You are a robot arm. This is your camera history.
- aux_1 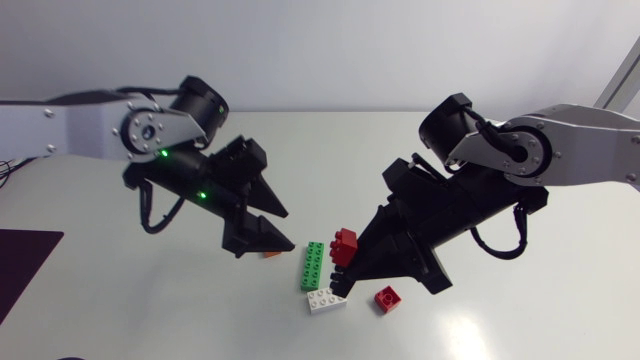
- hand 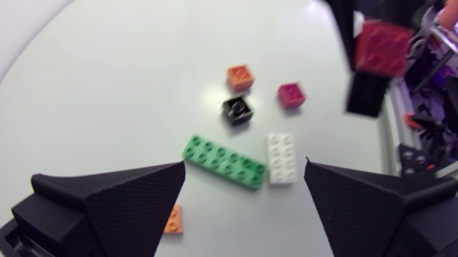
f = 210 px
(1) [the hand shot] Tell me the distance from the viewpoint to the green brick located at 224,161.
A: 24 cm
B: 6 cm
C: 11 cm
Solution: A
